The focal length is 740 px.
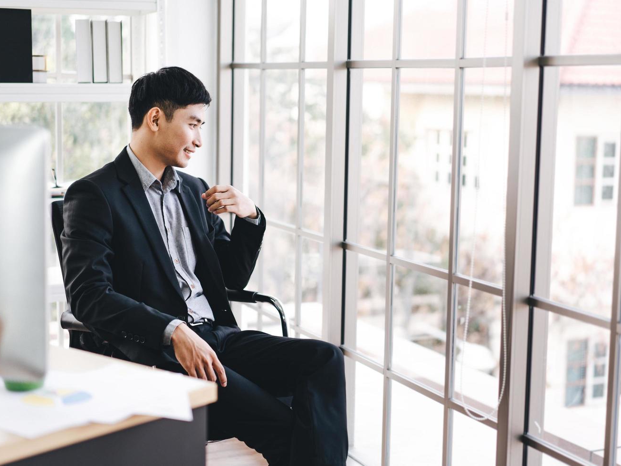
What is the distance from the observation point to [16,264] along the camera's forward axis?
1264 millimetres

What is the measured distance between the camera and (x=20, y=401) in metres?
1.33

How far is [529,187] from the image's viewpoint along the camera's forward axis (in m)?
1.98

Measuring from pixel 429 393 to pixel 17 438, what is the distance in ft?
4.92

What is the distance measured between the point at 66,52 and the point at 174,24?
54 cm

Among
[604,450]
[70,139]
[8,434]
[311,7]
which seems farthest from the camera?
[70,139]

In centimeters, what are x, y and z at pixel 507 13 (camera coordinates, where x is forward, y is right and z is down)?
(204, 55, -61)

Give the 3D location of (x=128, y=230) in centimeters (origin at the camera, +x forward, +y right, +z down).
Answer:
(229, -56, -1)

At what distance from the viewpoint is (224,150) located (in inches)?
148

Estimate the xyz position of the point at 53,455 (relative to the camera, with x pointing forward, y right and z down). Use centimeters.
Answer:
(124, -43, 37)

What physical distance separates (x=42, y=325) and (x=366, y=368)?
174 cm

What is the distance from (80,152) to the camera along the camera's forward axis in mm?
3737

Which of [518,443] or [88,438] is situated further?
[518,443]

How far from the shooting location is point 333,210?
9.25 feet

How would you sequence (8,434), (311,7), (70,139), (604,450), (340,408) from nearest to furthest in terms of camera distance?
(8,434), (604,450), (340,408), (311,7), (70,139)

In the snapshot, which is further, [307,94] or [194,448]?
[307,94]

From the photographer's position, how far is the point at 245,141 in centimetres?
376

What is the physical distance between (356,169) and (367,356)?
717mm

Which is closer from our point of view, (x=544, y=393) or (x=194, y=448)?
(x=194, y=448)

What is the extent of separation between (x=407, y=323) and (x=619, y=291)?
945mm

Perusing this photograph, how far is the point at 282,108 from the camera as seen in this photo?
11.0 ft

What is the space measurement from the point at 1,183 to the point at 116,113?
2666mm

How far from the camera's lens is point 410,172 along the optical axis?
8.36ft
